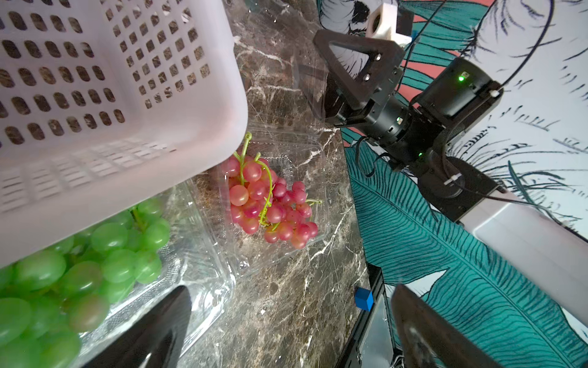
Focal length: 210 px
At what distance from the camera does point (x=497, y=156) appear? Roughly is fine. Answer: 15 inches
depth check: point (x=268, y=218) vs point (x=503, y=19), which is farther Answer: point (x=503, y=19)
Does point (x=281, y=293) fall at a range of less than 5.9 inches from the camera? Answer yes or no. Answer: no
